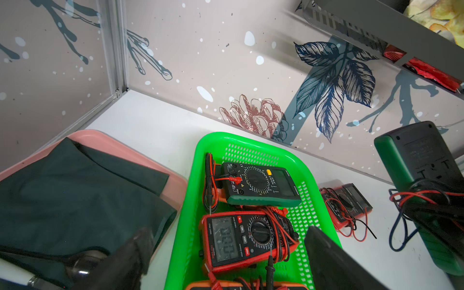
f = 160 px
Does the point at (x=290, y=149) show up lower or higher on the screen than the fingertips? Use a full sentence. The point at (x=290, y=149) is higher in the image.
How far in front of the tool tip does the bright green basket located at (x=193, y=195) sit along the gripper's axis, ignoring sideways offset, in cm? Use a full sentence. The forward offset of the bright green basket located at (x=193, y=195) from the gripper's fingertips along the gripper's pointing direction is 12.2cm.
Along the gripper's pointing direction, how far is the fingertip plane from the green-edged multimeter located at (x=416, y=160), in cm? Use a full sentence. The forward offset of the green-edged multimeter located at (x=416, y=160) from the gripper's fingertips along the gripper's pointing direction is 11.5cm.
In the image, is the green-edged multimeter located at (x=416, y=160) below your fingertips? No.
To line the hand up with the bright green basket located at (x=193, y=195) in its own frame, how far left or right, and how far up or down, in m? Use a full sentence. To line the gripper up with the bright green basket located at (x=193, y=195) in its own frame, it should move 0.054m left and 0.090m down.
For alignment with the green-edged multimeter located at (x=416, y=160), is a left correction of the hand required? No
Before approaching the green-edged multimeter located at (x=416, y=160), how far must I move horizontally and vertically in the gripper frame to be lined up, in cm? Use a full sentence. In the gripper's frame, pointing the fingers straight at the green-edged multimeter located at (x=416, y=160) calls for a shift of 24.3cm right and 2.7cm down.
